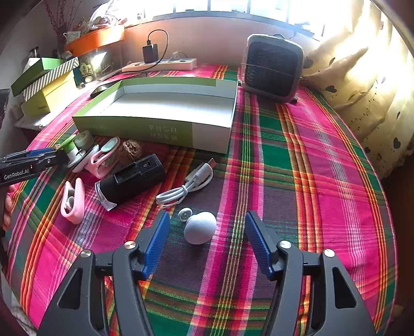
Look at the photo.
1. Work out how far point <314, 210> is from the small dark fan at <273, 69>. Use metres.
0.246
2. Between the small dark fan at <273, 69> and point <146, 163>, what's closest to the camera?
point <146, 163>
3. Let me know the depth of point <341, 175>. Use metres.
0.160
